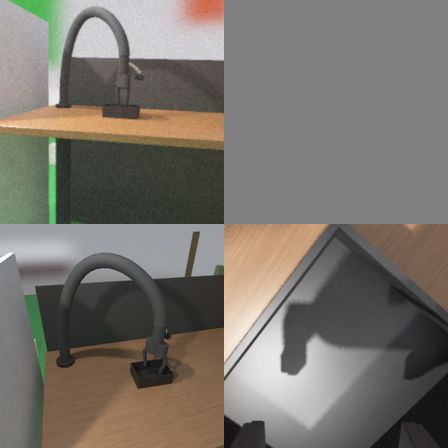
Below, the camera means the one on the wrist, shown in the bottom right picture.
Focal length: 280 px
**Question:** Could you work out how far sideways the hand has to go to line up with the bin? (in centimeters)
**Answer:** 0.8 cm right

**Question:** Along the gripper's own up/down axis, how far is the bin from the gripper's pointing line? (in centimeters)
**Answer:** 0.7 cm up

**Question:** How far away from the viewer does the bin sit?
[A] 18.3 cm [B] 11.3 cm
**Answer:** A

